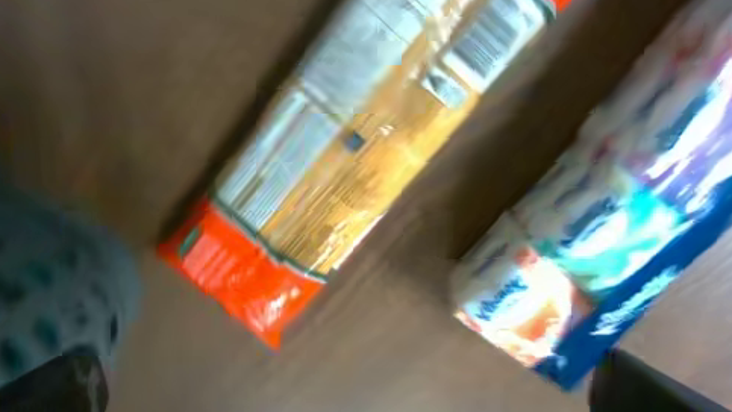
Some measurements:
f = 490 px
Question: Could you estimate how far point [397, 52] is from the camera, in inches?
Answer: 9.1

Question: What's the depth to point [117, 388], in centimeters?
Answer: 35.7

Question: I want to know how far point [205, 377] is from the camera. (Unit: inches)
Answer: 13.6

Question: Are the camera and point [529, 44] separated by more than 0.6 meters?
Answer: no

